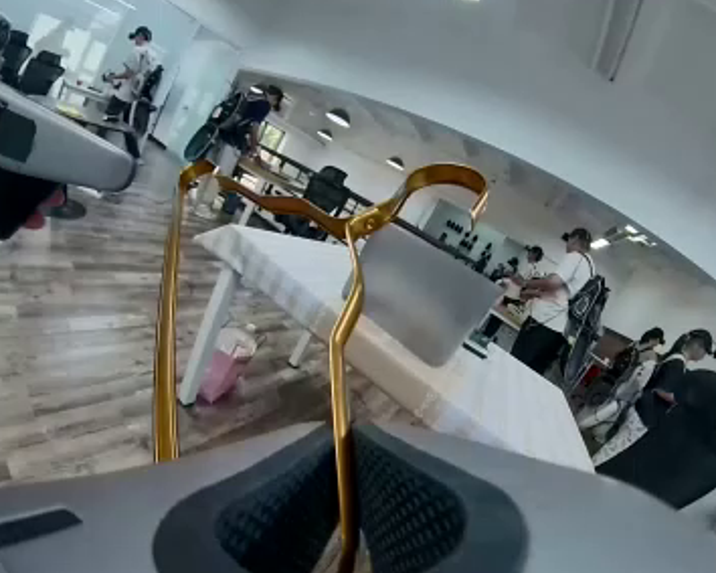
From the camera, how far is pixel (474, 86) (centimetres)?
332.6
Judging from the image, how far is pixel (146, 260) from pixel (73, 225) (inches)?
27.1
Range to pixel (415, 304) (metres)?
0.831
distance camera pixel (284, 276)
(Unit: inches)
36.1
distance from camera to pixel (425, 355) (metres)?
0.833
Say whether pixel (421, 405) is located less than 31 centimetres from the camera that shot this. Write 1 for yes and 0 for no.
0
